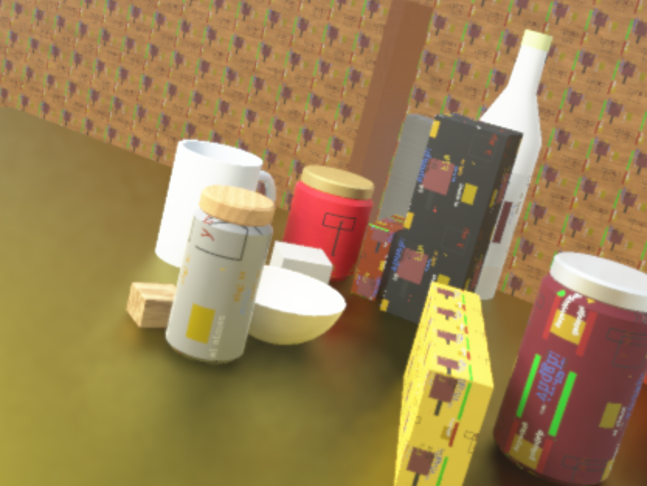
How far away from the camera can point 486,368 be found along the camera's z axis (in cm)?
58.8

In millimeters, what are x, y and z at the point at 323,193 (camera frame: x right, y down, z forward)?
(0, -51, 944)

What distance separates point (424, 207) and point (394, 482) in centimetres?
35.2

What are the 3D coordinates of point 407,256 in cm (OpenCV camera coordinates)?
(8.2, 1.4, 90.1)

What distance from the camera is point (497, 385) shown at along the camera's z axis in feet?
2.64

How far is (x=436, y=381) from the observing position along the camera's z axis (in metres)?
0.57

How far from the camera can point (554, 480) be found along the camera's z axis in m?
0.65

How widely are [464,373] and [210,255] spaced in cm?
20.8

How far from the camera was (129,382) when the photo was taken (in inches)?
24.88

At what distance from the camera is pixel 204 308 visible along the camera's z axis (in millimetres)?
676

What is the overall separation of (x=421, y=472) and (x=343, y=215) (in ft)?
1.33

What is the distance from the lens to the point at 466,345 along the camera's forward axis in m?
0.62

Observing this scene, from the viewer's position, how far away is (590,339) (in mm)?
622

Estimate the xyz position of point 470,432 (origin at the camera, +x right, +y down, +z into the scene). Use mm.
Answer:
(91, 117, 571)

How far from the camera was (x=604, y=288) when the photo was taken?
2.025ft
